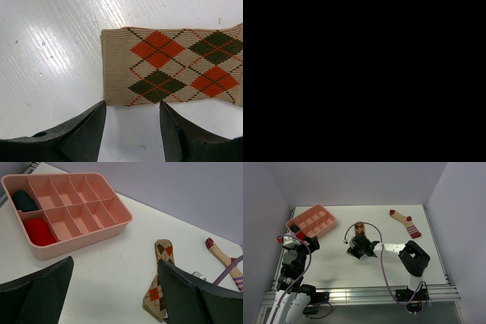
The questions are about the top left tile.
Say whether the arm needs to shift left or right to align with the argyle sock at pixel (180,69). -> Going by the photo, right.
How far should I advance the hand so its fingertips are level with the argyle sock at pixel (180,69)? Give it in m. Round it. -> 0.04 m more.
